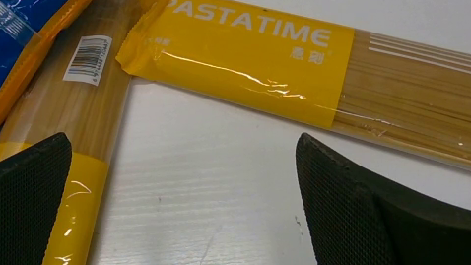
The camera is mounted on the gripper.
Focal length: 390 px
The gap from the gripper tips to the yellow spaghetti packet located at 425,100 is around 17.3 centimeters.
